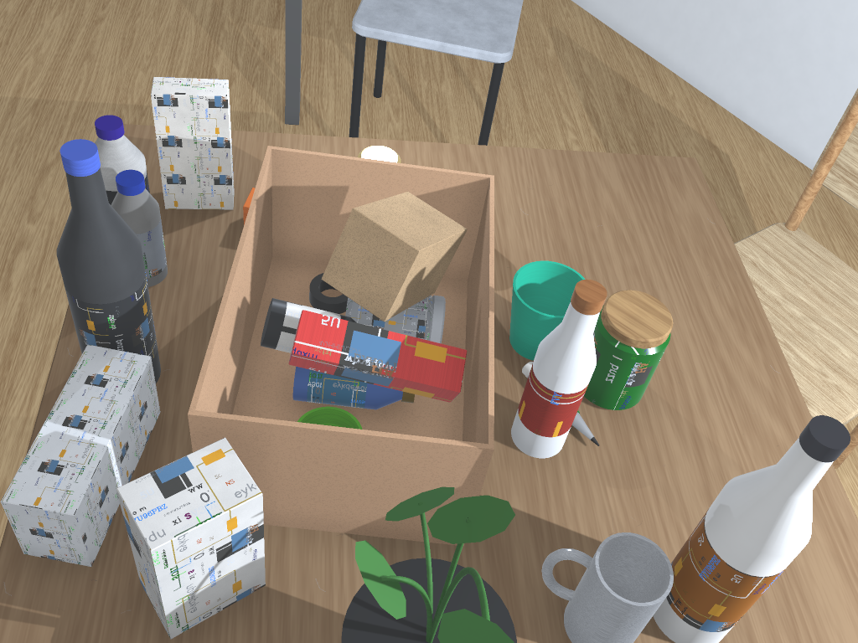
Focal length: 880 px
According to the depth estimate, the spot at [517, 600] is 84 centimeters from the camera.
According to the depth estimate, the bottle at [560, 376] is 85 centimeters from the camera.
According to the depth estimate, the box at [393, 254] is 87 centimeters from the camera.
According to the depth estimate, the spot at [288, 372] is 99 centimeters from the camera.
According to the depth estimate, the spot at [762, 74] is 297 centimeters from the camera.
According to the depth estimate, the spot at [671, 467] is 97 centimeters from the camera.
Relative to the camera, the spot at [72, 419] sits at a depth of 81 centimeters.
